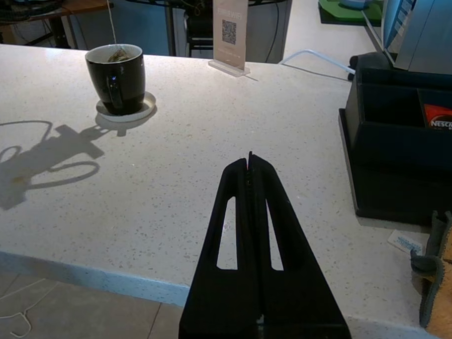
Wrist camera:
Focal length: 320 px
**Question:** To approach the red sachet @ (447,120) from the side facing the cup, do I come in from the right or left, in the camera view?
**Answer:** left

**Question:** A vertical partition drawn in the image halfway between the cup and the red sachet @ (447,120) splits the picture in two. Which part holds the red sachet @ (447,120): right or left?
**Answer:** right

